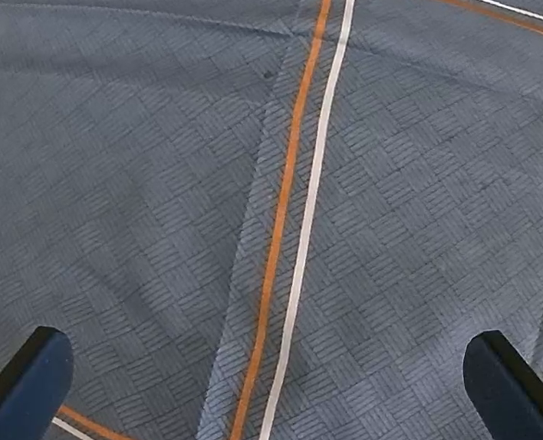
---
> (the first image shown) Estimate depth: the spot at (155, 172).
About 17.2cm.
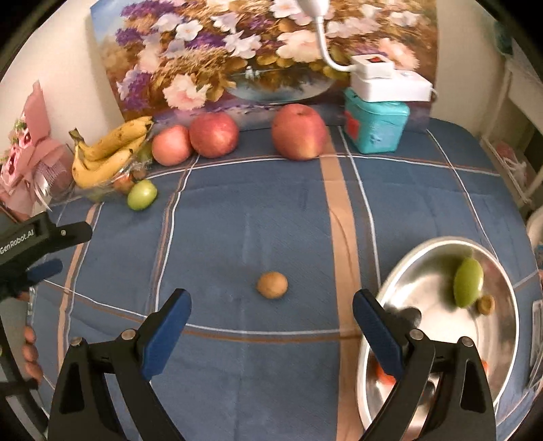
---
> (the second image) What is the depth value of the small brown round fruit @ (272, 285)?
About 17.6cm.
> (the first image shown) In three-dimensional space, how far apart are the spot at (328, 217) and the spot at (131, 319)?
About 7.9cm.
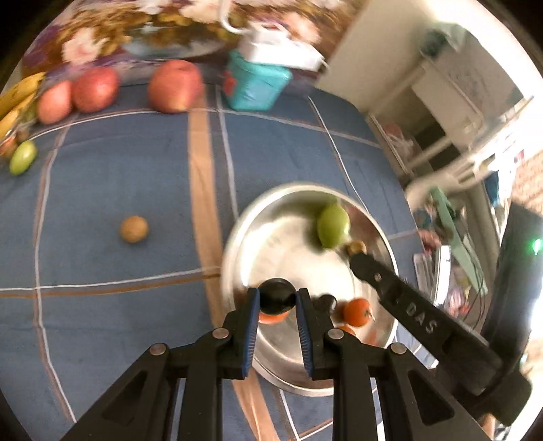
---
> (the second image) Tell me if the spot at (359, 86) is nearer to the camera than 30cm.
Yes.
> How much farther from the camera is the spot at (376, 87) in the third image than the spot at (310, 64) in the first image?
23.6cm.
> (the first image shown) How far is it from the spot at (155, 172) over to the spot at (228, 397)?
About 8.6cm.
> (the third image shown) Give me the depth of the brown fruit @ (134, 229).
About 14.9cm.
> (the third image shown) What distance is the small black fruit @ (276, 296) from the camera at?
About 12.1cm.
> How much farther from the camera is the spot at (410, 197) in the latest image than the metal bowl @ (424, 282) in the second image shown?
23.8cm.
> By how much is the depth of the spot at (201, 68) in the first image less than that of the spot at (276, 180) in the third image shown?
6.7cm.
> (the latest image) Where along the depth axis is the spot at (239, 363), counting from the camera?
About 6.5cm.
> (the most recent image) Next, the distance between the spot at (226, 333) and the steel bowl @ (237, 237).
About 10.8cm.
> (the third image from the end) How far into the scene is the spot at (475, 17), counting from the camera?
About 17.1cm.
